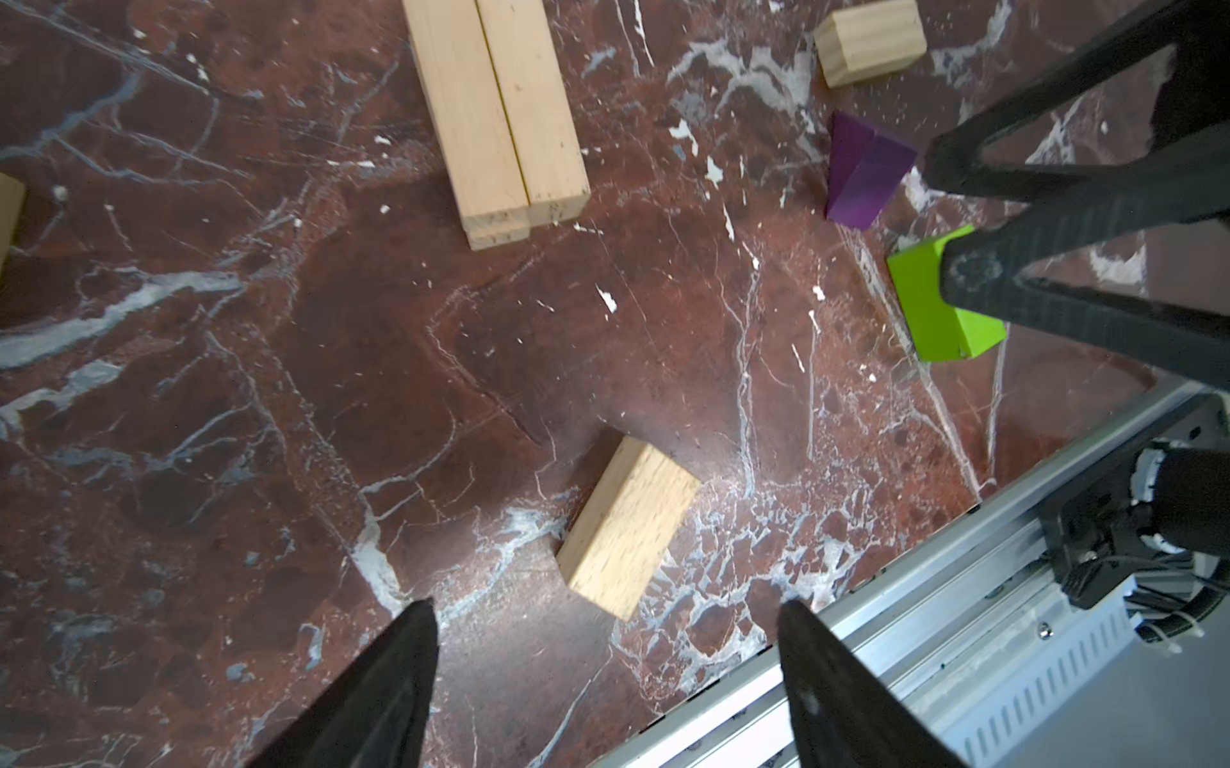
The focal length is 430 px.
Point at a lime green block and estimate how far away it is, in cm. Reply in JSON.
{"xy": [954, 334], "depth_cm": 22.7}
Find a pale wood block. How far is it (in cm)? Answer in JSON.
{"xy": [630, 518], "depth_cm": 17.0}
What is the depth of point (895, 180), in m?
0.223
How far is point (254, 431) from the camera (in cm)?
15.9
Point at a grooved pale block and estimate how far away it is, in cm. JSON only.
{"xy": [519, 41], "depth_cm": 16.1}
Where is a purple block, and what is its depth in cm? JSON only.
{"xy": [873, 161], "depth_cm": 21.6}
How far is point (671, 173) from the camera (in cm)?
20.9
